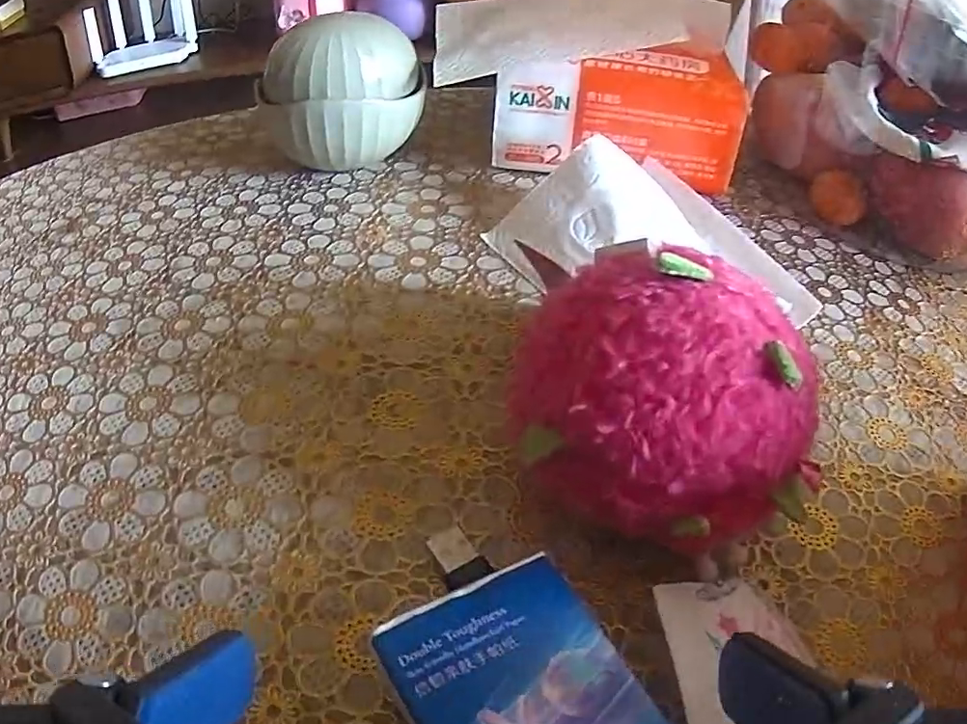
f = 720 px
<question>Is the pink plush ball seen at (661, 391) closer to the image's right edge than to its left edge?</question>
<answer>yes</answer>
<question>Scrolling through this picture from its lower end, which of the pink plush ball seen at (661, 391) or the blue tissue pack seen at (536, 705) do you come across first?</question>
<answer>the blue tissue pack</answer>
